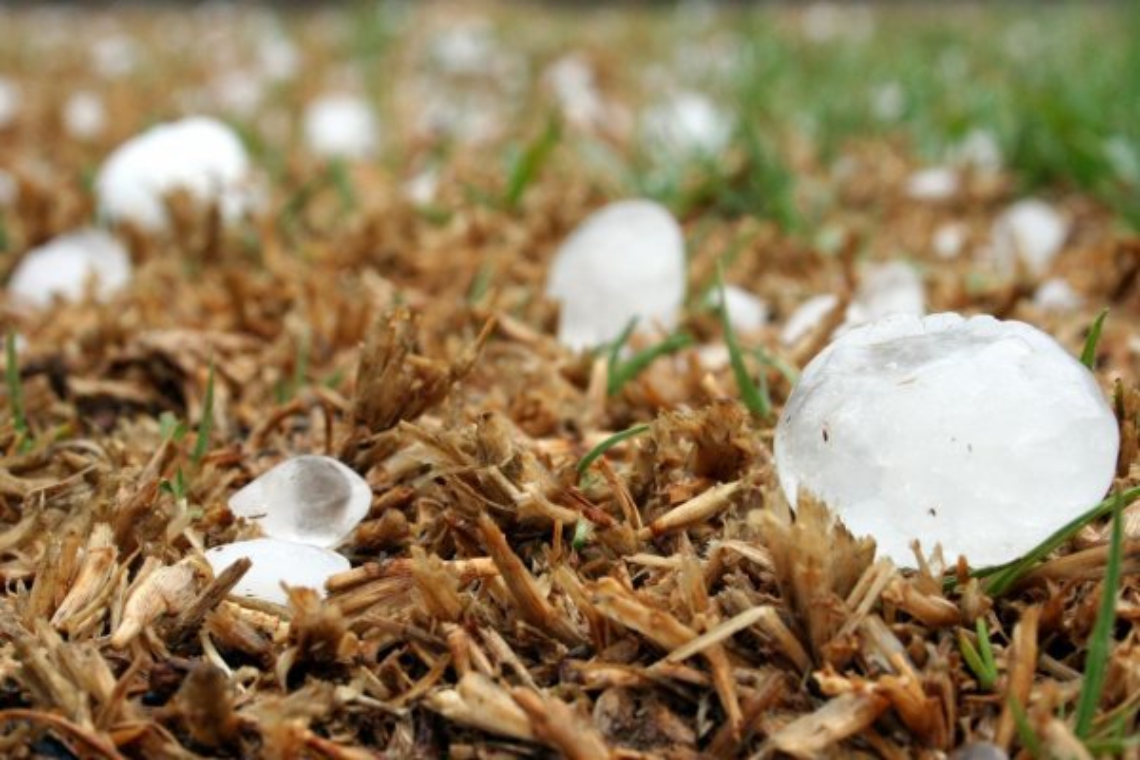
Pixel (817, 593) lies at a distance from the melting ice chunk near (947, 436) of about 2.6 cm.
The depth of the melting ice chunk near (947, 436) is 25.2 cm.
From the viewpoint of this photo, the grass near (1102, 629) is 23.0 cm away.
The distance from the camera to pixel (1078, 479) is 25.2 cm.
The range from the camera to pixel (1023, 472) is 25.1 cm.
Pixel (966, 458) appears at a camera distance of 25.2 cm.
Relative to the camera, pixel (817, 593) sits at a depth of 24.8 cm.
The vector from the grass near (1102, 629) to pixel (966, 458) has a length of 3.1 cm.
